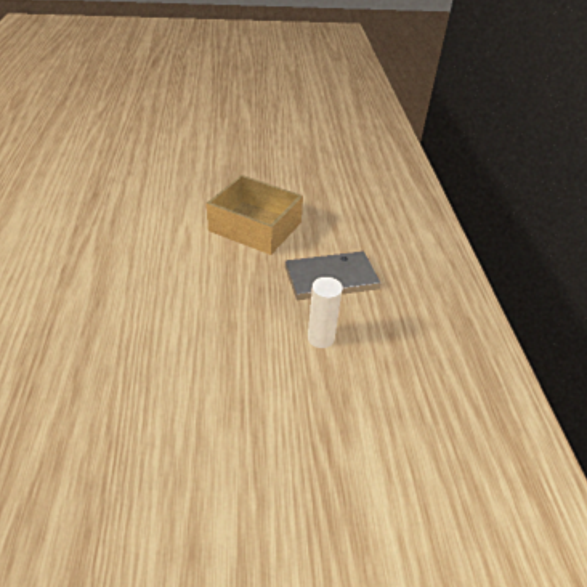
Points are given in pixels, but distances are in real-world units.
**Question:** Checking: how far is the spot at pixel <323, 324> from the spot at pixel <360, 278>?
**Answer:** 14.1 centimeters

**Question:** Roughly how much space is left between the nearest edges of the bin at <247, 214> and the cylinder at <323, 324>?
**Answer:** 16.3 centimeters

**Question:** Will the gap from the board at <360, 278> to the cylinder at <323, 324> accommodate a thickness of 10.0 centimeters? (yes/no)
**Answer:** no

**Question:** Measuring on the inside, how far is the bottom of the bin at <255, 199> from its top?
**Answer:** 4.8 centimeters

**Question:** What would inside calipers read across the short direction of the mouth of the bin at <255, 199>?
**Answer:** 9.0 centimeters

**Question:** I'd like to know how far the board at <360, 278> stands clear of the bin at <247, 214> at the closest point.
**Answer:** 3.3 centimeters

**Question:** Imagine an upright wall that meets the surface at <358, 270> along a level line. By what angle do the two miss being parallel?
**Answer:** 90 degrees

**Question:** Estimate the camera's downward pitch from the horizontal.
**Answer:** 43 degrees

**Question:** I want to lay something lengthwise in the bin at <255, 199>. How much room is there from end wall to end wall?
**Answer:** 10.6 centimeters

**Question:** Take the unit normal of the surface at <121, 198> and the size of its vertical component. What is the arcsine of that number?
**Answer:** 90 degrees

